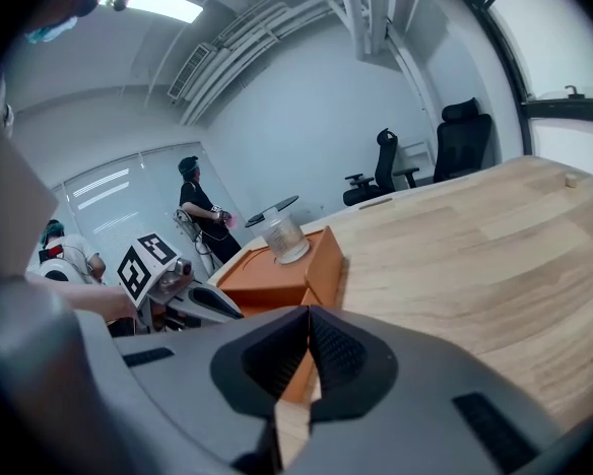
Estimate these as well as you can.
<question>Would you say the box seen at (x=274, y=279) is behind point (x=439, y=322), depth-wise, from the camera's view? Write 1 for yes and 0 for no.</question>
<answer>1</answer>
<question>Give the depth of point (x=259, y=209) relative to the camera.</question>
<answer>roughly 270.0 centimetres</answer>
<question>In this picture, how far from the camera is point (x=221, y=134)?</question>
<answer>roughly 221.7 centimetres</answer>
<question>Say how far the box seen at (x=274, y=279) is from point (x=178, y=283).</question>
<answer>roughly 14.4 centimetres</answer>
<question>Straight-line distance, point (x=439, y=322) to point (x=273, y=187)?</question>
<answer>roughly 249.2 centimetres</answer>
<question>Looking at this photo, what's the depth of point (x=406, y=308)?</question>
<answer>roughly 15.6 centimetres</answer>
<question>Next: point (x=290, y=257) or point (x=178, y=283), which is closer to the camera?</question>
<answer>point (x=178, y=283)</answer>
